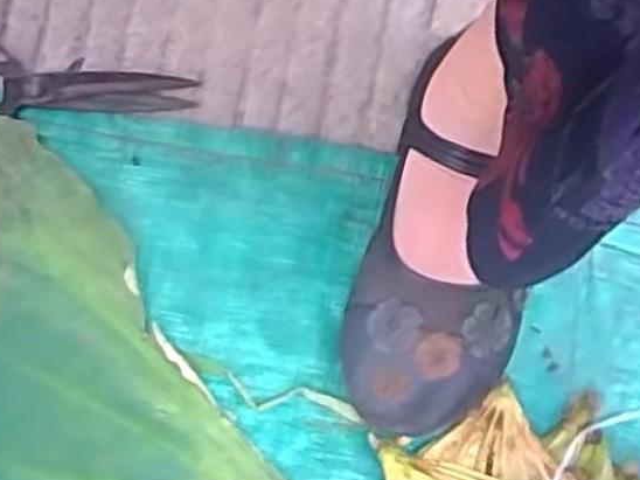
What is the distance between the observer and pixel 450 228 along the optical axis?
471 mm

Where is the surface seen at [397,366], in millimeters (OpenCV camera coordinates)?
(36, 63, 469)

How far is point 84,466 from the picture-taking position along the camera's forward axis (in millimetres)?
465

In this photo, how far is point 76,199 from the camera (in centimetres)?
48.8

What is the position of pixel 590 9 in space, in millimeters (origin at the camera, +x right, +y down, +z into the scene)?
(76, -67, 292)

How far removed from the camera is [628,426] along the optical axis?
0.517 m

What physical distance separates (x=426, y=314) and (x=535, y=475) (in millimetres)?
99

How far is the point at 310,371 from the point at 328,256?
0.066m

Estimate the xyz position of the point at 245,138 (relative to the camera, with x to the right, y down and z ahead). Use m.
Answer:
(-0.044, -0.059, 0.534)

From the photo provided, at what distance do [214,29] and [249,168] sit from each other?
0.302 feet

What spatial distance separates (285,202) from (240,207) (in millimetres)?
26

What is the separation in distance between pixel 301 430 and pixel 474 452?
88mm

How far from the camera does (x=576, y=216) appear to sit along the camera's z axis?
0.289 meters

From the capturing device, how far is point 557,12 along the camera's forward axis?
12.23 inches

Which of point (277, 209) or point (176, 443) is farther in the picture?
point (277, 209)

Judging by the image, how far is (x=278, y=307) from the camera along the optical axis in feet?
1.668

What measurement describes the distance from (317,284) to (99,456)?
152 millimetres

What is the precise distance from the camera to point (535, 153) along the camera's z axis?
1.061 ft

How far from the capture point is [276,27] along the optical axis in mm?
559
